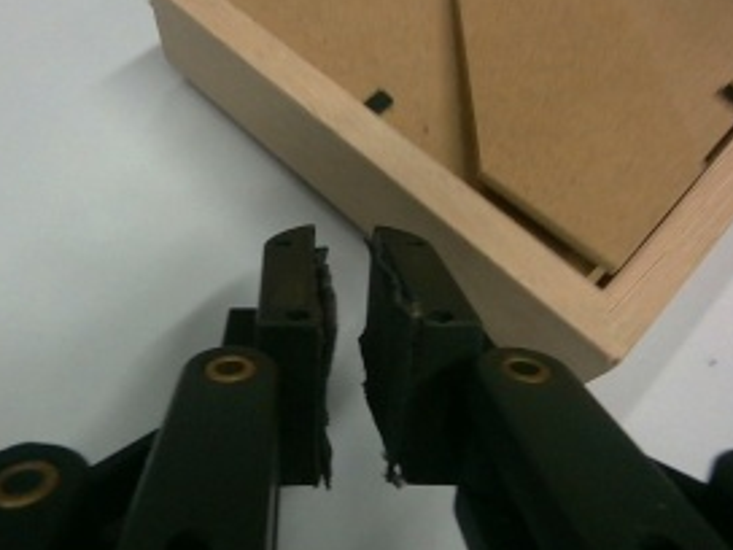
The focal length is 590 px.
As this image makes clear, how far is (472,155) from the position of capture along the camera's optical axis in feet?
0.380

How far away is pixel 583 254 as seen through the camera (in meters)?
0.107

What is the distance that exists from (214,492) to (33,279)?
94 millimetres

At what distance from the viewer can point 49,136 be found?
136 mm

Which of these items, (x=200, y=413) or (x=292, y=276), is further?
(x=292, y=276)

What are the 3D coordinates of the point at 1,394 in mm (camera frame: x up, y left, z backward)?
(-25, 74, -110)

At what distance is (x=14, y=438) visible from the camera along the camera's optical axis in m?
0.107

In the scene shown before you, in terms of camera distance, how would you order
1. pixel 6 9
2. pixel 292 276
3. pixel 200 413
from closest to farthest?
1. pixel 200 413
2. pixel 292 276
3. pixel 6 9

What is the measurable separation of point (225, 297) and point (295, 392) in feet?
0.184

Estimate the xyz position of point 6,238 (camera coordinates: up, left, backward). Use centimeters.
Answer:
(0.8, 8.2, -12.3)

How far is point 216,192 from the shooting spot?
0.445ft

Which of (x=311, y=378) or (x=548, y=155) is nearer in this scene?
(x=311, y=378)

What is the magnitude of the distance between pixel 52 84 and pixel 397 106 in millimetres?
93

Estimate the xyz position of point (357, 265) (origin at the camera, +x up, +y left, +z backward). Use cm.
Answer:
(0.2, 0.3, -13.3)

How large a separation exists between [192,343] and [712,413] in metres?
0.107

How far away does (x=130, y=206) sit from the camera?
0.430ft

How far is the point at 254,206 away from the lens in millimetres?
136

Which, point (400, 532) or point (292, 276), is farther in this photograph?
point (400, 532)

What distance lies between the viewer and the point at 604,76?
124 millimetres

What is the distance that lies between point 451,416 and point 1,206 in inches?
4.48

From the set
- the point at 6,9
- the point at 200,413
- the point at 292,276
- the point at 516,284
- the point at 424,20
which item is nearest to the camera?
the point at 200,413

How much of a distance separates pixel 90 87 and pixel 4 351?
0.072 m

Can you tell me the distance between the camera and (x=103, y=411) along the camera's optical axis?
11.2 centimetres
